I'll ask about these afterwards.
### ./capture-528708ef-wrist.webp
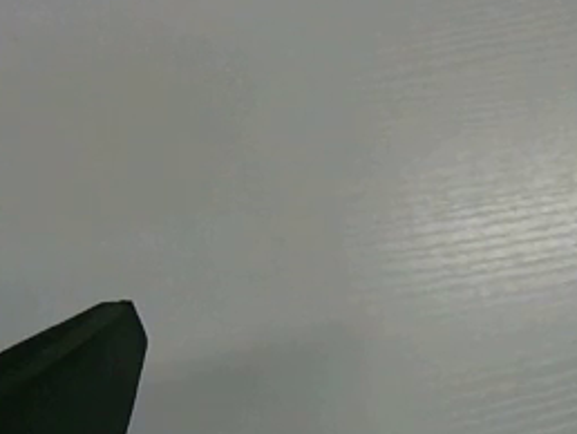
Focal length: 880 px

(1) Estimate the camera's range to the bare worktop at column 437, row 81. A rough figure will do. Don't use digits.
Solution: Thirty-two centimetres
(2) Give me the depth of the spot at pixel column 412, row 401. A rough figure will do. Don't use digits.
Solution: Thirty-one centimetres
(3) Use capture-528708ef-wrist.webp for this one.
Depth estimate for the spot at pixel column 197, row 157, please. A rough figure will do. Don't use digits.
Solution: Thirty-two centimetres
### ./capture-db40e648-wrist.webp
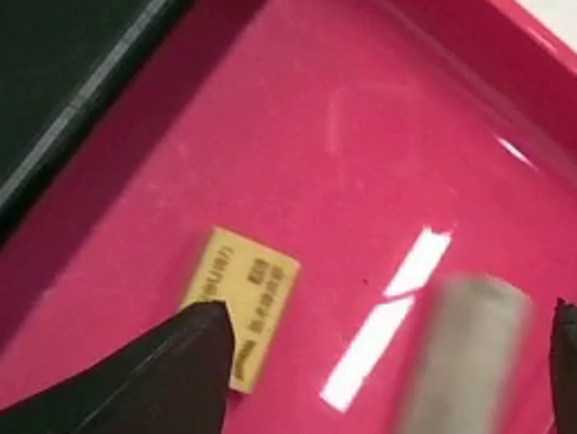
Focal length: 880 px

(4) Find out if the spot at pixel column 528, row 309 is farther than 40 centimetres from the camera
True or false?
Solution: False
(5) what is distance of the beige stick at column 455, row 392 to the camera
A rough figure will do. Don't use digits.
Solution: Twenty-one centimetres
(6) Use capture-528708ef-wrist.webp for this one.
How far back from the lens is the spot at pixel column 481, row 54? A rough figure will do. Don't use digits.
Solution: Thirty-two centimetres
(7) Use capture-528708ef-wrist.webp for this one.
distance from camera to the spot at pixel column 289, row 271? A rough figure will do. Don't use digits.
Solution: Thirty-one centimetres
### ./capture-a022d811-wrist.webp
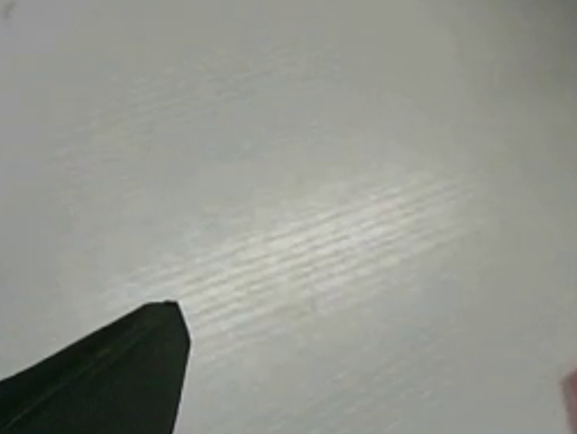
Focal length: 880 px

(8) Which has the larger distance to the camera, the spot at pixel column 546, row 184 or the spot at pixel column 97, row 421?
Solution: The spot at pixel column 546, row 184
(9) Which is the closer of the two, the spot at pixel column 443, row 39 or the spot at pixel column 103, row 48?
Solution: The spot at pixel column 103, row 48
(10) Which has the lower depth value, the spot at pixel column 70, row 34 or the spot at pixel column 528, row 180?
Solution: The spot at pixel column 70, row 34
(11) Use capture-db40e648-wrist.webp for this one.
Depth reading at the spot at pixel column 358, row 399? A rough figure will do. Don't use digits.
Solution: Twenty-one centimetres
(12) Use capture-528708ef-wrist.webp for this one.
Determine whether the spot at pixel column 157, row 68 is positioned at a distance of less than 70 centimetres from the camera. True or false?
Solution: True
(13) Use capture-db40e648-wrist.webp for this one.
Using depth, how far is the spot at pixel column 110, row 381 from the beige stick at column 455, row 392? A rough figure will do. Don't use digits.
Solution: Twelve centimetres
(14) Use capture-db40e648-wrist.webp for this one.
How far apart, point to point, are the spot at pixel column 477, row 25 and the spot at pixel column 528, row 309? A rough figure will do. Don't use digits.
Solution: Seven centimetres
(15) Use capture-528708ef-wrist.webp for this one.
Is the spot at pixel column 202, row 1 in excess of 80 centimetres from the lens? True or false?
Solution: False
